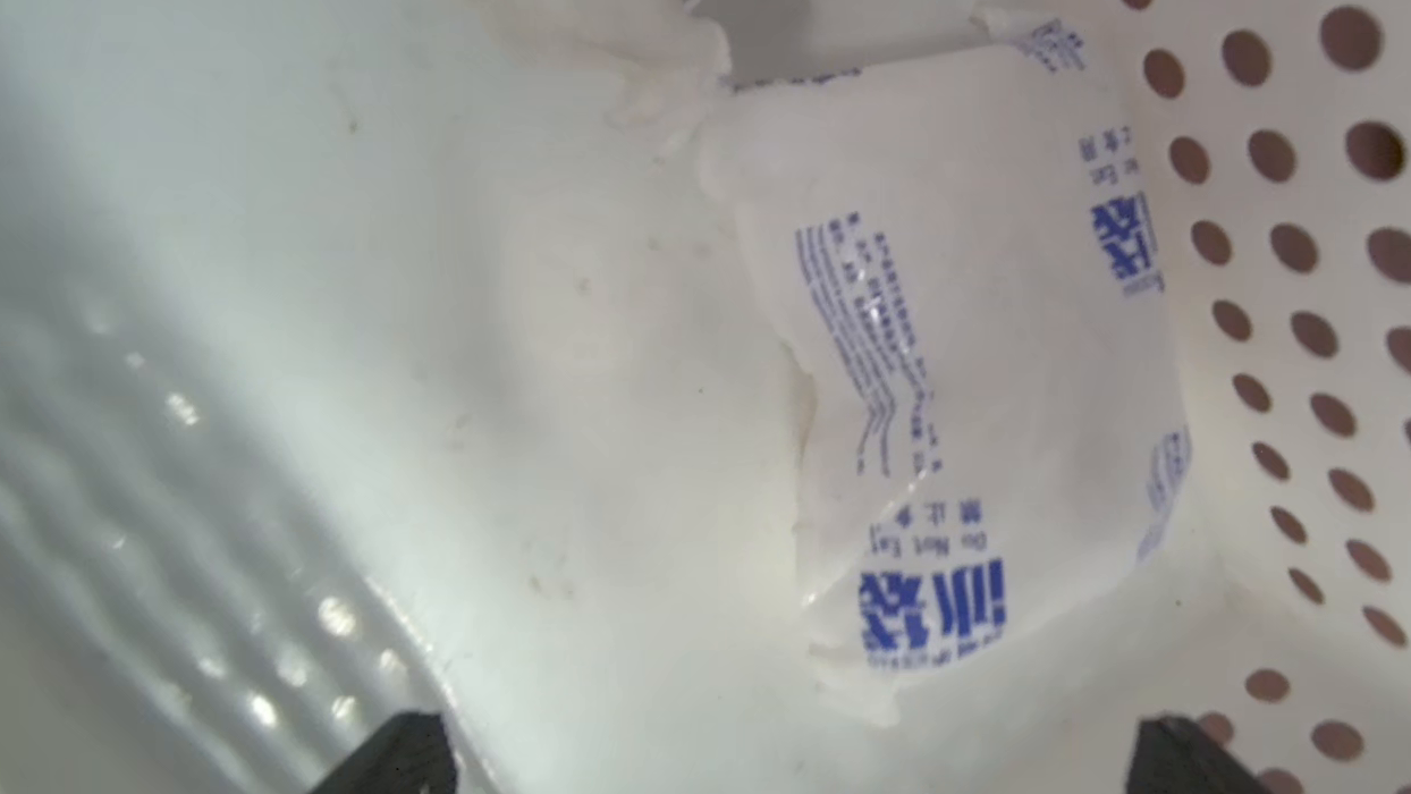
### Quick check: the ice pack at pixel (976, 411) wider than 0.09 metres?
No

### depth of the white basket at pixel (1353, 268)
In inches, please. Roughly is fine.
4 inches

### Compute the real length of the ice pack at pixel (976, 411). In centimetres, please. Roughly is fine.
8 centimetres

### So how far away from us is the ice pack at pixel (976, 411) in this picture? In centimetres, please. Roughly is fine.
12 centimetres

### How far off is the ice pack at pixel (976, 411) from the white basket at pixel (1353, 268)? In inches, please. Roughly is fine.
2 inches

